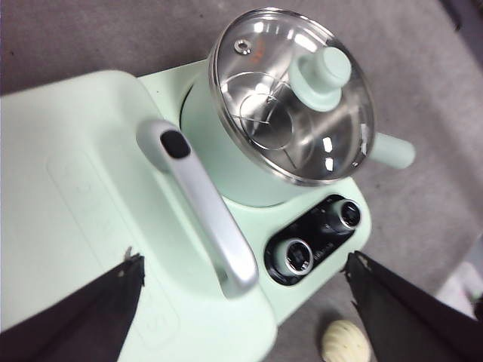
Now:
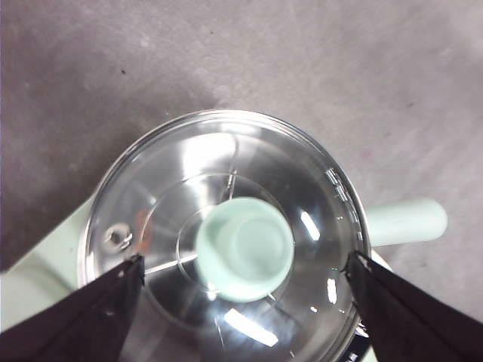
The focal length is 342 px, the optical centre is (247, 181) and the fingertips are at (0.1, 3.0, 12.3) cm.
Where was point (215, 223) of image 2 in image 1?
[304, 60]
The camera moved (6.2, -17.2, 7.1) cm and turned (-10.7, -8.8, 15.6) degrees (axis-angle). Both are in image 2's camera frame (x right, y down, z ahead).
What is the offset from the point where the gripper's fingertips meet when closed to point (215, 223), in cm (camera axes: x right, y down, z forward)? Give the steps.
In image 1: (304, 60)
Lens distortion: small
With the camera's turn undone = (304, 60) rotated by (10.7, 8.8, -15.6) degrees = (318, -43)
Disparity in y = -43 - 223 = -266 px
Pixels from centre = -43 - 181 = -224 px
Depth = (focal length · move down - pixels from centre · move ahead) / disparity = (342 · (-17.2) - (-224) · 7.1) / (-266) = (-5882.4 - (-1590.4)) / (-266) = -4292 / (-266) = 16.1 cm
Right of the camera = (x - centre x) · depth / focal length = (215 - 247) · 16.1 / 342 = -1.5 cm
Down from the camera = (y - centre y) · depth / focal length = (223 - 181) · 16.1 / 342 = 2.0 cm
Offset = (right, down, depth) - fingertips = (-1.5, 2.0, 16.1) - (0.1, 3.0, 12.3) = (-1.6, -1.0, 3.8) cm
Between the fingers? no
